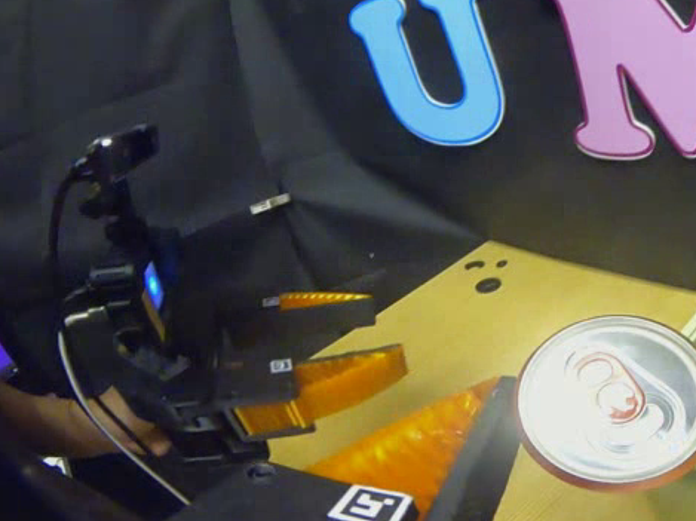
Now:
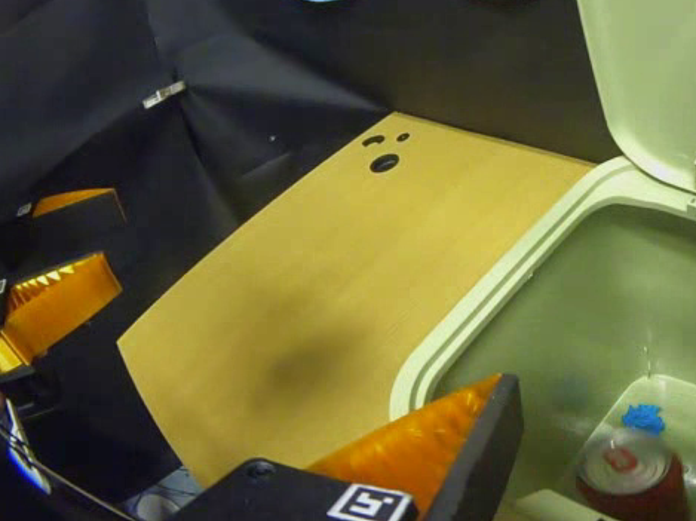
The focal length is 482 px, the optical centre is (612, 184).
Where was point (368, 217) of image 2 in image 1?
[485, 327]
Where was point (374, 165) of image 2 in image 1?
[479, 286]
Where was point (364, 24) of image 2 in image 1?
[474, 164]
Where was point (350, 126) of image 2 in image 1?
[450, 251]
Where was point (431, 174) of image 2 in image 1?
[535, 296]
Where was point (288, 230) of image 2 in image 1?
[402, 337]
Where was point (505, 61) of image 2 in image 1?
[611, 206]
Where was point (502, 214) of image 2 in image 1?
hidden
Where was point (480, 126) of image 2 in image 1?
[578, 256]
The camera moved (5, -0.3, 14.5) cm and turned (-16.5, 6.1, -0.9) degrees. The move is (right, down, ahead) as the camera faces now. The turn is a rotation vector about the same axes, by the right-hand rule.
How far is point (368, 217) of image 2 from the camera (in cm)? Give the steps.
Match in image 1: (485, 327)
Lens distortion: too large to triangulate
Depth ≈ 65.3 cm
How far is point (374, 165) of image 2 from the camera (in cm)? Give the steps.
Match in image 1: (479, 286)
Lens distortion: too large to triangulate
Depth ≈ 77.2 cm
